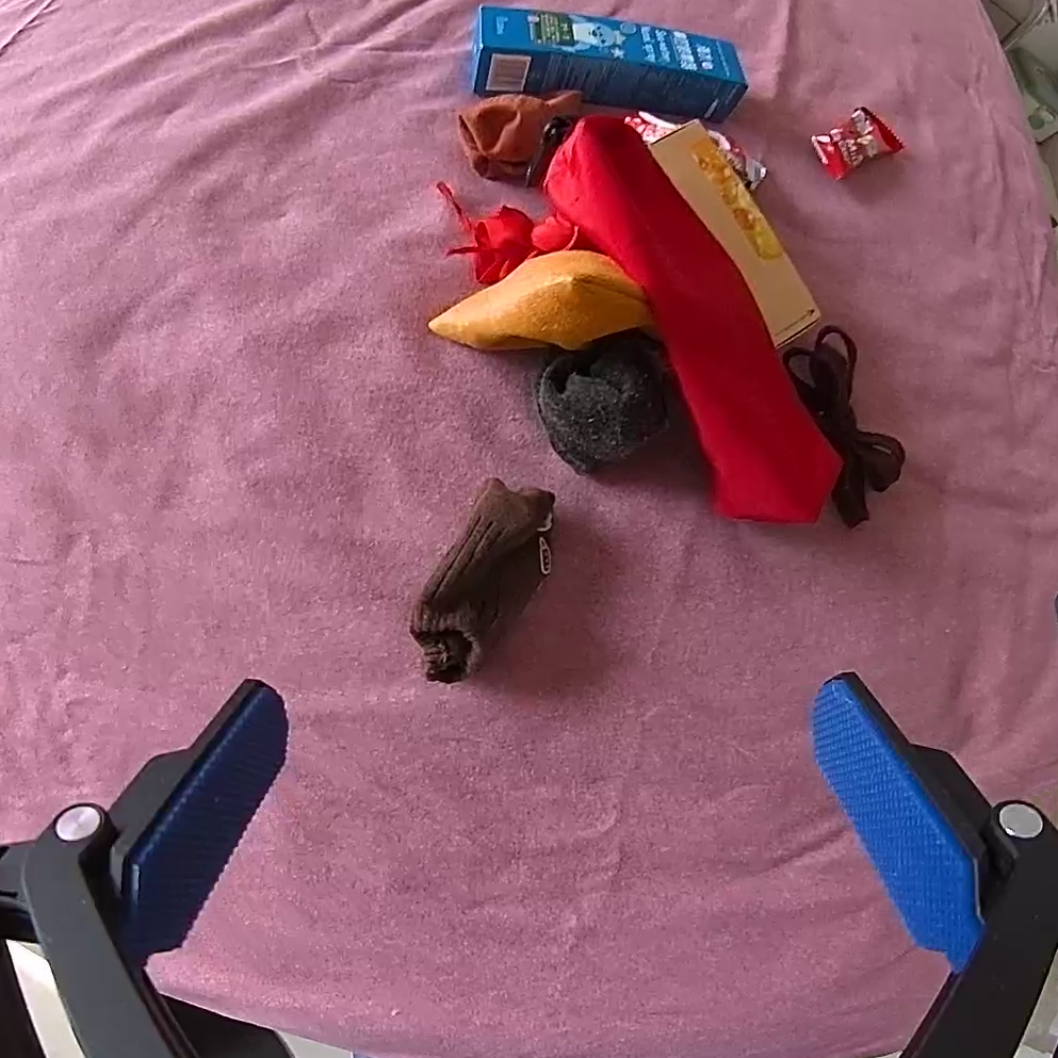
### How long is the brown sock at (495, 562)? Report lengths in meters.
Roughly 0.092 meters.

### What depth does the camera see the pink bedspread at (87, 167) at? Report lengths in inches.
Around 11.4 inches.

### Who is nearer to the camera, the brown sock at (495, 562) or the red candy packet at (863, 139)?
I'd say the brown sock.

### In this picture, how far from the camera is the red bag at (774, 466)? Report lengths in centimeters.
I'd estimate 26.9 centimeters.

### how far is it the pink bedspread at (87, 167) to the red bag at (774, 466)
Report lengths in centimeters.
42.6 centimeters

